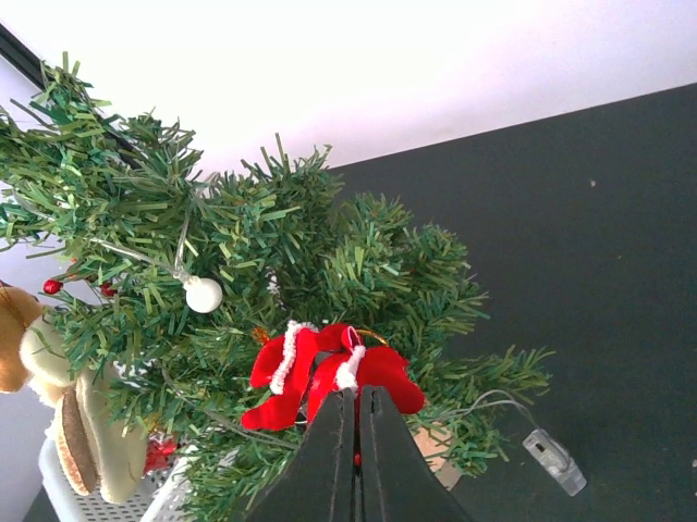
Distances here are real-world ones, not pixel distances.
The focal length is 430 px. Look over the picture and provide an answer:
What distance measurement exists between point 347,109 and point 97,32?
41.9cm

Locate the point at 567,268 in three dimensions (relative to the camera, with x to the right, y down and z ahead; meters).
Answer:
(0.242, 0.006, 0.459)

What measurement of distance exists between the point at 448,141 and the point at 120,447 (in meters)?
0.616

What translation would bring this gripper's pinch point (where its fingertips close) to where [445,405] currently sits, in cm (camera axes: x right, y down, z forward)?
(5.5, 4.8, 14.8)

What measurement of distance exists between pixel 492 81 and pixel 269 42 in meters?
0.323

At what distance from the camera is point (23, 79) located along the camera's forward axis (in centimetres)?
76.7

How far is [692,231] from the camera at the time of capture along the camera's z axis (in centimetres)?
41.7

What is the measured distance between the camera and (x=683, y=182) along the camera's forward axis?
1.477 feet

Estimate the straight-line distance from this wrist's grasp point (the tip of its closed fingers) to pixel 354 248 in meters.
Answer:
0.116

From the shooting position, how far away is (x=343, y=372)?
0.096 meters

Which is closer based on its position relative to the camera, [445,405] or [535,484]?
[445,405]

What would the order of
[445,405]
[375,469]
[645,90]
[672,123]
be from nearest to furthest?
[375,469] < [445,405] < [672,123] < [645,90]

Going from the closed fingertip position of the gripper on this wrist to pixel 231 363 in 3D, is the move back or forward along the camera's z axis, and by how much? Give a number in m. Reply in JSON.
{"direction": "forward", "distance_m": 0.084}

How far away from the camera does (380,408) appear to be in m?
0.080

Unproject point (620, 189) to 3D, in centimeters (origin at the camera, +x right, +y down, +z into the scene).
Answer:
(31.5, -8.3, 48.2)

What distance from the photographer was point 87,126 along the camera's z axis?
14.8 centimetres

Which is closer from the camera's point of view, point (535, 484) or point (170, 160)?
point (170, 160)

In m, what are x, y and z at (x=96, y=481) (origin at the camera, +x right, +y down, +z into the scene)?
(-0.117, 0.103, 0.199)

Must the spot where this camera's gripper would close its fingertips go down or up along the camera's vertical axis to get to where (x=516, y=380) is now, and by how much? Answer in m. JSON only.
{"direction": "down", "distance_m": 0.039}

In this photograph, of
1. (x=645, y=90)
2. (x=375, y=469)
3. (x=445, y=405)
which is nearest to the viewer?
(x=375, y=469)

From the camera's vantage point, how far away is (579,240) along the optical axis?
0.470 meters

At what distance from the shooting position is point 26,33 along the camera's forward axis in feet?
2.348

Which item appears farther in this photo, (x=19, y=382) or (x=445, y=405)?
(x=445, y=405)

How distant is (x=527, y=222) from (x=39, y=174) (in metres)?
0.495

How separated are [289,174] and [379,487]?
0.588 feet

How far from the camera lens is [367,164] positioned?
0.752 meters

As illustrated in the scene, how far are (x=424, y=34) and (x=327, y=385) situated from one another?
22.46 inches
